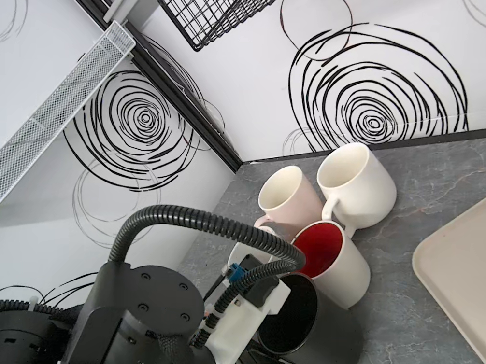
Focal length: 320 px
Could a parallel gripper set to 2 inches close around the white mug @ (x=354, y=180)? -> no
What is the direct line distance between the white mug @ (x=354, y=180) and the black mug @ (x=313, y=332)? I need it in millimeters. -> 197 millimeters
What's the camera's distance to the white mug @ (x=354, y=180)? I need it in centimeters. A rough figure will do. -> 42 centimeters
